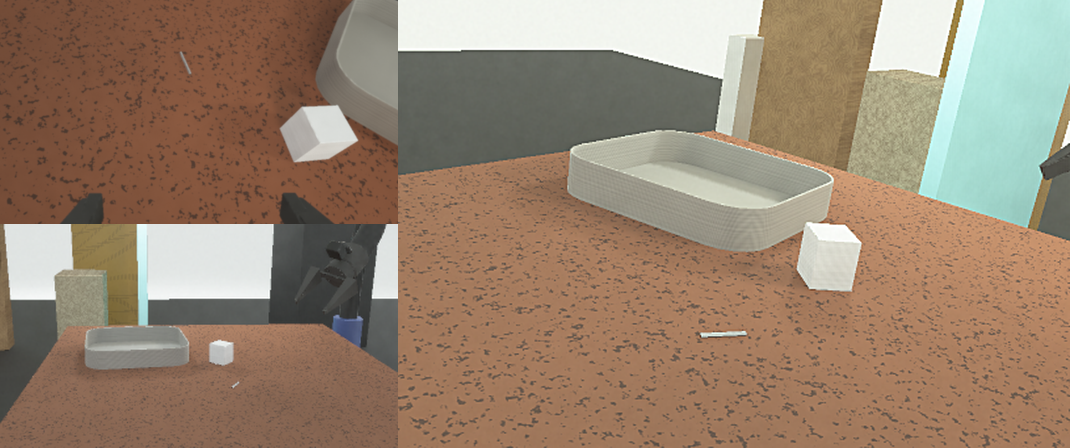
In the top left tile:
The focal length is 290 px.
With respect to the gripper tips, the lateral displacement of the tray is 281 millimeters to the right.
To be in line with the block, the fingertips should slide 127 millimeters to the right.
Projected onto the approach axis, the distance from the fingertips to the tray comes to 292 millimeters.
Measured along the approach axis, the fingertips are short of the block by 142 millimeters.
